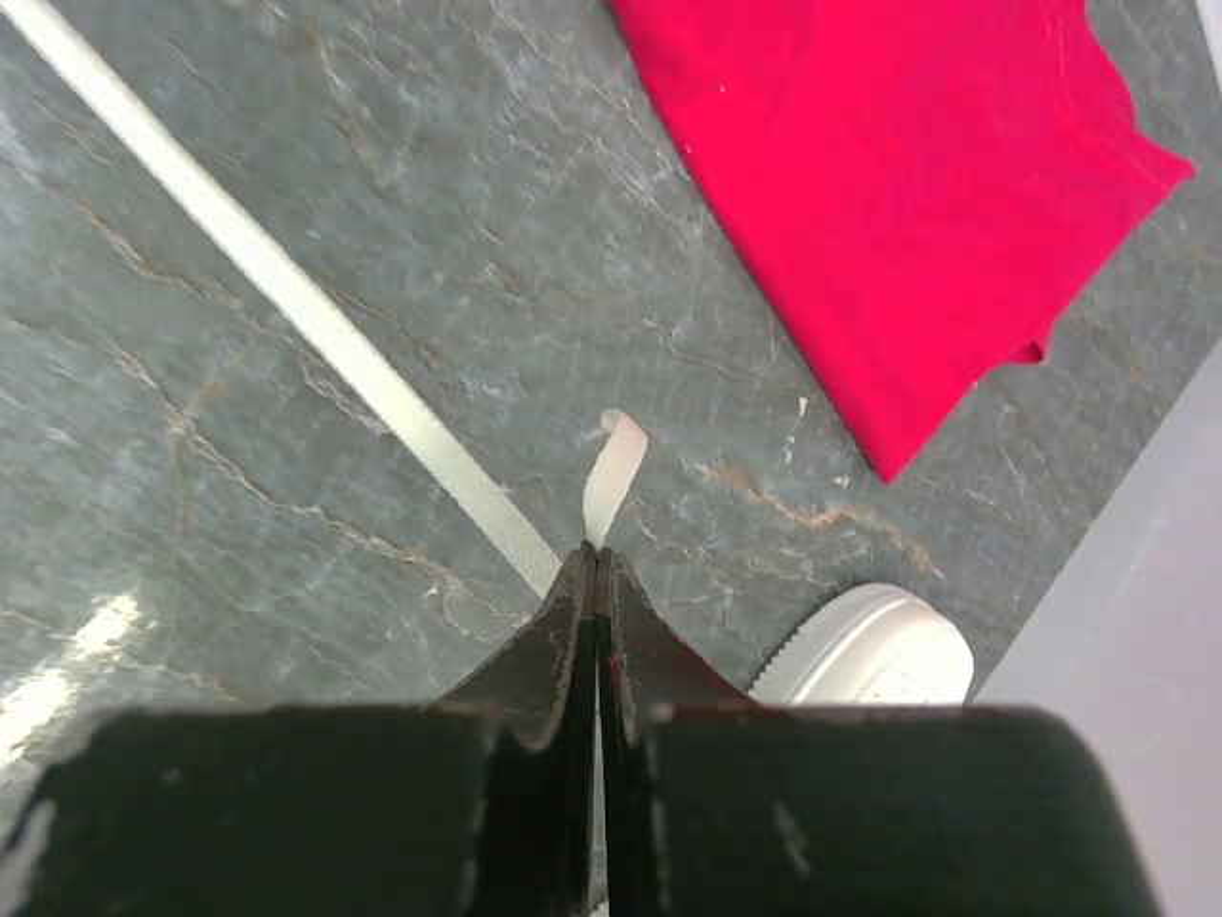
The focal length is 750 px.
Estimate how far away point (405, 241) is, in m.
0.259
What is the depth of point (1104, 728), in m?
0.425
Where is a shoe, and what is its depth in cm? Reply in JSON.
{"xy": [875, 644], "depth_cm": 34.1}
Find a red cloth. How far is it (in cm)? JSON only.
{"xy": [923, 172], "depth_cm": 34.4}
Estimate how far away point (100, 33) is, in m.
0.212
